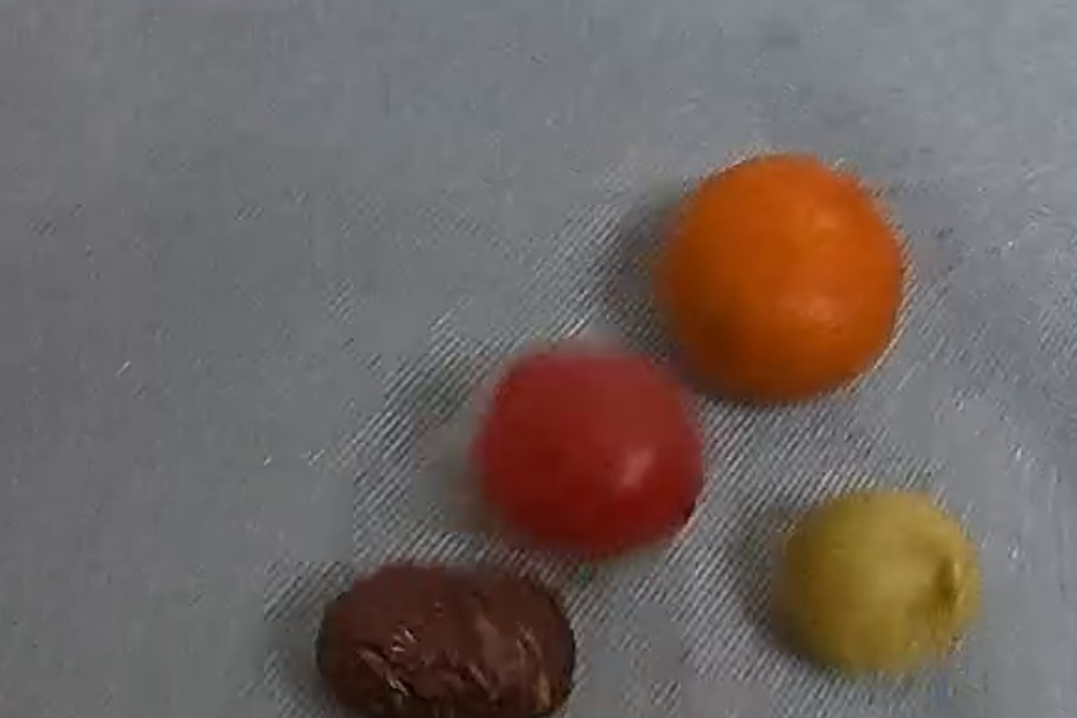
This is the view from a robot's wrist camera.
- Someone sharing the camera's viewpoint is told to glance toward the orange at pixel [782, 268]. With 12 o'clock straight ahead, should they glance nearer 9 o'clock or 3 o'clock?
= 3 o'clock
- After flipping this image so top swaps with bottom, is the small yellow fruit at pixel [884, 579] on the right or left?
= right
